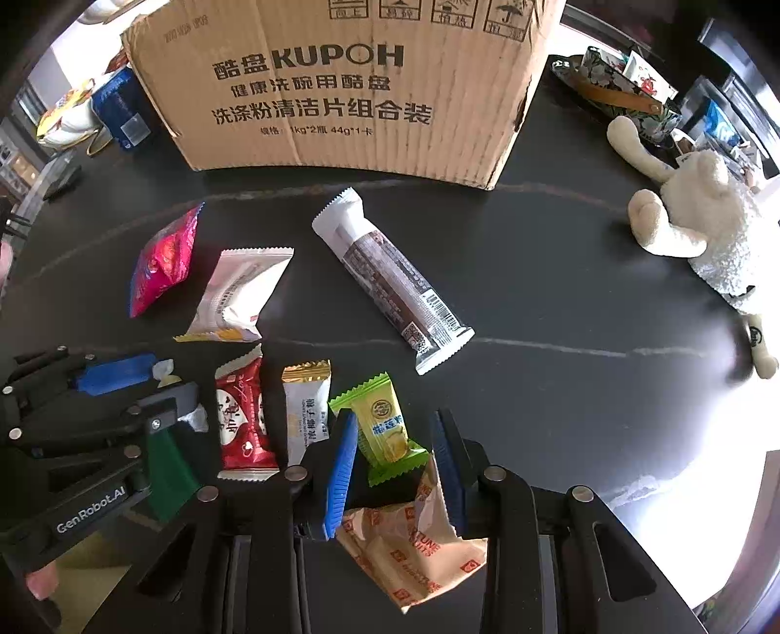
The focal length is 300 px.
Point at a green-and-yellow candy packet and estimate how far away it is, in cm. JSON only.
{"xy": [385, 445], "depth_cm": 13.0}
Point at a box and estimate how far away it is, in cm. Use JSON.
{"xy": [404, 87], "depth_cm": 10.7}
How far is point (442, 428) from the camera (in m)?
0.099
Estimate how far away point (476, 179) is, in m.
0.165
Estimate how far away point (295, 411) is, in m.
0.135
